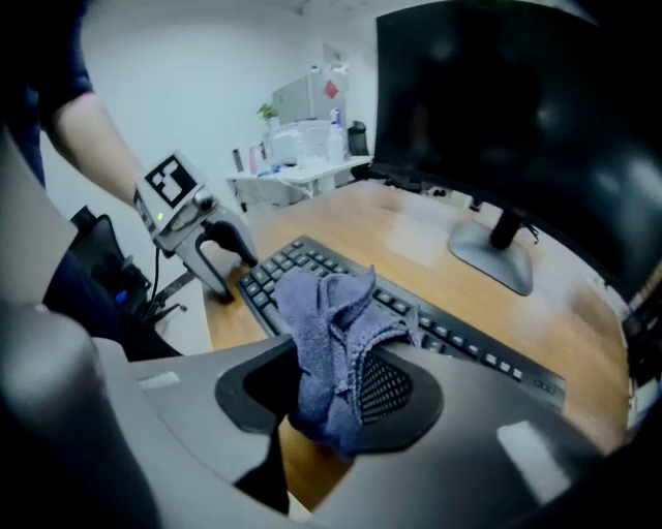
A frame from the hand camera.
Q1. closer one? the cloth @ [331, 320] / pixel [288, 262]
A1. the cloth @ [331, 320]

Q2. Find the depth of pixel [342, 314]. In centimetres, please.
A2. approx. 9 centimeters

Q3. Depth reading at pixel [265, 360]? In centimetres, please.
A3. approx. 6 centimeters

